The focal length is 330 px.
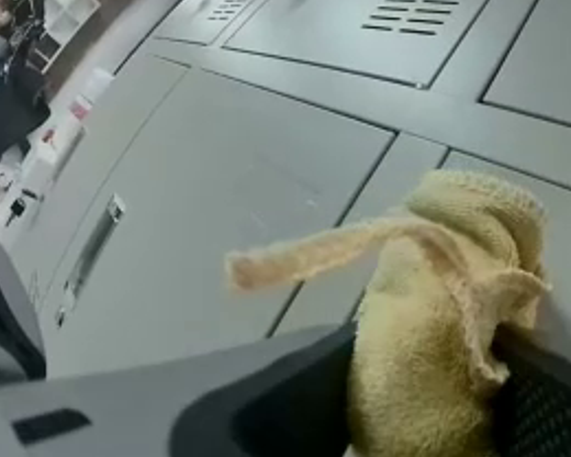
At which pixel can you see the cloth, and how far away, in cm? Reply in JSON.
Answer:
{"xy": [435, 354], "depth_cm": 7.8}

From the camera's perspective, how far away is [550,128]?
10.6cm

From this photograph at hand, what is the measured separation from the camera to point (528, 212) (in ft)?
0.253

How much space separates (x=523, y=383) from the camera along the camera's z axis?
0.064 metres

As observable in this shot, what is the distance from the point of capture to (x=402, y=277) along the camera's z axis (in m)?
0.092

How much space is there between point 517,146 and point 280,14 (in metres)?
0.277

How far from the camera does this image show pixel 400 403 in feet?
0.266

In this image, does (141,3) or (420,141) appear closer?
(420,141)

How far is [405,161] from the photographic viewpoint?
14.9 cm

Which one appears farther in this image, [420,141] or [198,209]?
[198,209]

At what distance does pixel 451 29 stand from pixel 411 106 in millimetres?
65

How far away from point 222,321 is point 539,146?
0.591ft

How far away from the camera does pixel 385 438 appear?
8.3 cm

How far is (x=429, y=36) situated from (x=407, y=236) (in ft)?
0.496

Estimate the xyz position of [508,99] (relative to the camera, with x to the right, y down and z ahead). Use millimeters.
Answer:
(102, -61, 123)

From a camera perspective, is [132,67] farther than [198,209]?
Yes

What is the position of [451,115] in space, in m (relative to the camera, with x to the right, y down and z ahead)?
(0.078, -0.056, 0.142)

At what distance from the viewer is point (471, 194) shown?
84 mm
